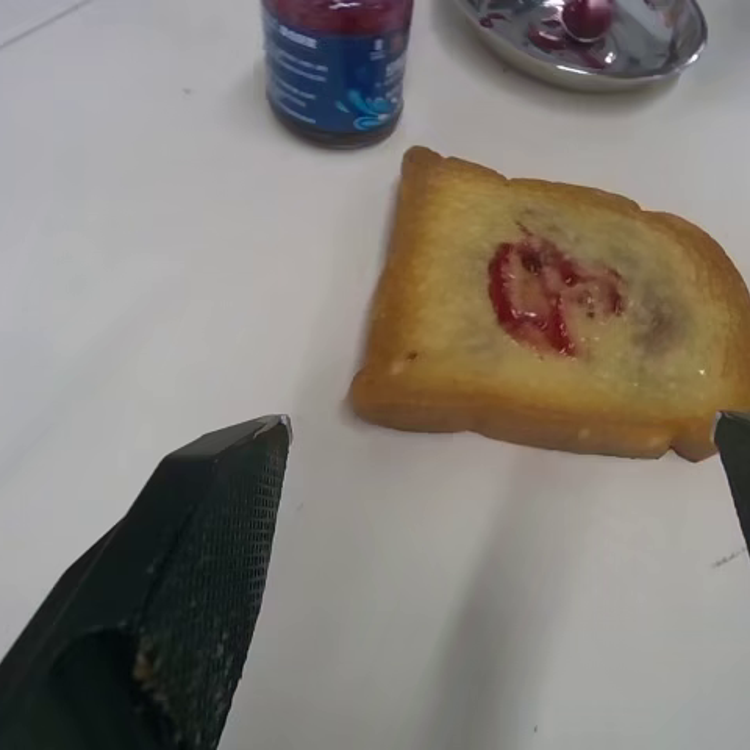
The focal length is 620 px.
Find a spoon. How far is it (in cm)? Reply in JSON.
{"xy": [597, 22], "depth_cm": 33.0}
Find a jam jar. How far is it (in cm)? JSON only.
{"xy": [333, 50], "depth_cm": 22.3}
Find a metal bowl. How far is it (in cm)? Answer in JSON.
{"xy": [657, 38], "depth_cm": 33.5}
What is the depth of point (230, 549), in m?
0.08
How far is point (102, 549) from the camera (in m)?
0.06
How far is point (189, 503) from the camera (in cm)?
6.8
